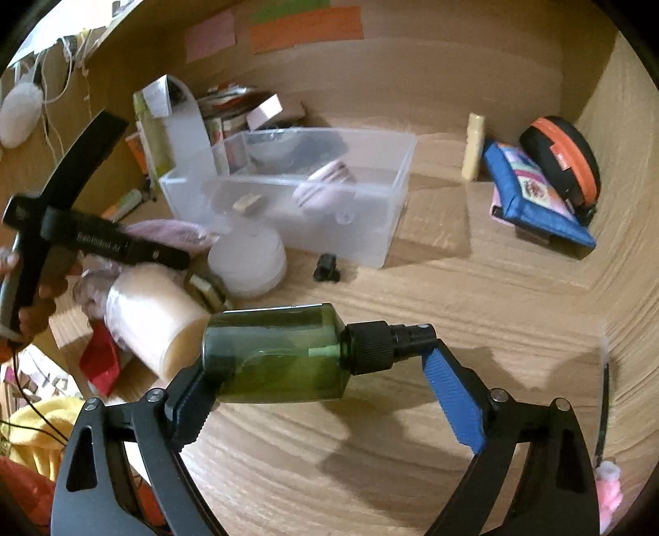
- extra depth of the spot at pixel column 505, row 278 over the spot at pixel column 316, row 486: 8.5 cm
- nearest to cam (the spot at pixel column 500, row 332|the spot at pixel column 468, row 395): the spot at pixel column 468, row 395
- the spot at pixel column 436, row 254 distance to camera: 21.3 cm
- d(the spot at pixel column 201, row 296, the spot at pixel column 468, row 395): 17.4 cm
